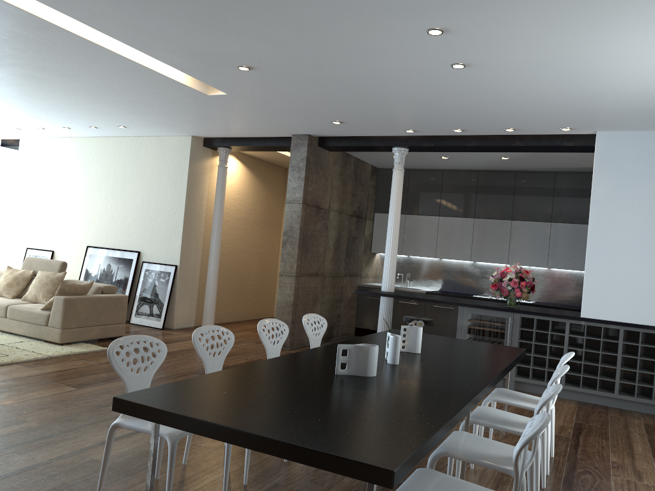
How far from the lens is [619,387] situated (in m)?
6.34

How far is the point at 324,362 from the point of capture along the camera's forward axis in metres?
3.41

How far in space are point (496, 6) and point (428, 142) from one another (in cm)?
389

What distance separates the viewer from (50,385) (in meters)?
5.01

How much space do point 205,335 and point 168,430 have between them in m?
0.94

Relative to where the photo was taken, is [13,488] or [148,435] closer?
[13,488]

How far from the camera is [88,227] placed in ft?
31.5

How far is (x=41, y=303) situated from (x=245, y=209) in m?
3.87

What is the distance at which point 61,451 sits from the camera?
3.54m

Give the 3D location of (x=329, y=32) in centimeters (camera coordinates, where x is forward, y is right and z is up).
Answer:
(415, 1, 156)

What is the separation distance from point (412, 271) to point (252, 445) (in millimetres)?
8460

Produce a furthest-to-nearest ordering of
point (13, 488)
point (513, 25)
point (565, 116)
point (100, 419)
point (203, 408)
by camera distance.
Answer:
point (565, 116), point (100, 419), point (513, 25), point (13, 488), point (203, 408)

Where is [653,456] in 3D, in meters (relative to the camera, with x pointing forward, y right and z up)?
(4.55, 2.62, -1.69)

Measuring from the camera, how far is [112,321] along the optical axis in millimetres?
7304

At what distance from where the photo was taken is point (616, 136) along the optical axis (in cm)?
618

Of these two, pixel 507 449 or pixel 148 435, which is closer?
pixel 507 449

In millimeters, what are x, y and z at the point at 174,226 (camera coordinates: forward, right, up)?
(8792, -2364, 302)

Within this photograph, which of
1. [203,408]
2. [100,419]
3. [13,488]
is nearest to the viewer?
[203,408]

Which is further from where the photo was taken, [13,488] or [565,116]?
[565,116]

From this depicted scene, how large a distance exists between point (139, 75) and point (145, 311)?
4188mm

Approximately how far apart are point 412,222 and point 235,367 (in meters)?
7.25

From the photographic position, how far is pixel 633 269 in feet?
19.8

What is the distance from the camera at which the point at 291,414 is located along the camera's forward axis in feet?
7.42
